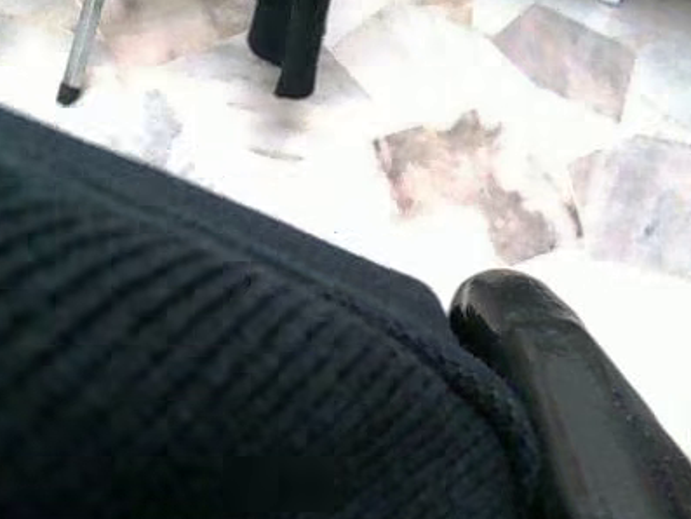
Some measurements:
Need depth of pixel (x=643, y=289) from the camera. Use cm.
Looks like 101.9 centimetres.
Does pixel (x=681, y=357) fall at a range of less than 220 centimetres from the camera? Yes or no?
yes
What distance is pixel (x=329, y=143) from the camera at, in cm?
The depth is 112.6 centimetres.
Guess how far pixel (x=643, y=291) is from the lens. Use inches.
Its depth is about 40.1 inches.
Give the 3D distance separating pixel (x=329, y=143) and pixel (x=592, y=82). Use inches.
Around 21.0 inches.
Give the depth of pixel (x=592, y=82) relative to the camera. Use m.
Maybe 1.318 metres.
